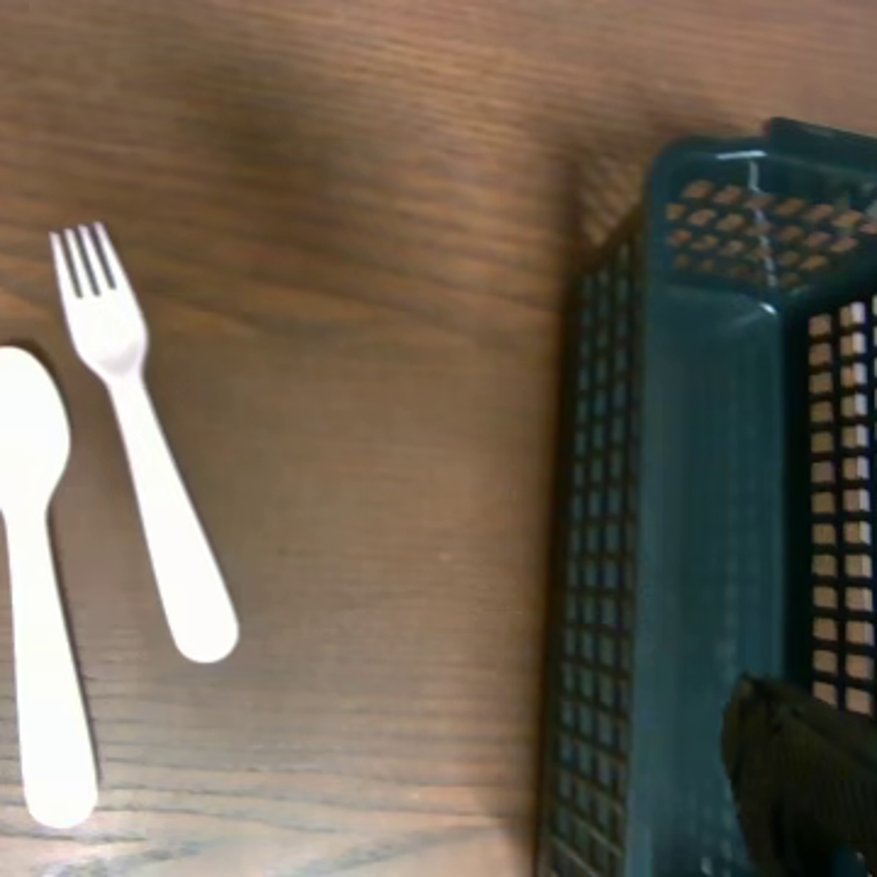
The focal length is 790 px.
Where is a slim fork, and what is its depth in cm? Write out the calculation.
Location: (105, 320)
Edges: (75, 230), (217, 658)
Apparent size = sqrt((217 - 75)^2 + (658 - 230)^2) = 451 px
True size: about 16.3 cm
Depth = focal length * true size / apparent size = 790 * 16.3 / 451 = 28.6 cm
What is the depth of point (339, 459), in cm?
30.1
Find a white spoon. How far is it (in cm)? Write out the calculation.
Location: (13, 415)
Edges: (2, 350), (80, 818)
Apparent size = sqrt((80 - 2)^2 + (818 - 350)^2) = 474 px
True size: about 16.1 cm
Depth = focal length * true size / apparent size = 790 * 16.1 / 474 = 26.8 cm
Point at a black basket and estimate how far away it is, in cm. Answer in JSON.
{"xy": [775, 549], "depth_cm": 32.6}
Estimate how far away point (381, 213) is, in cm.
31.9
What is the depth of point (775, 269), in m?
0.316
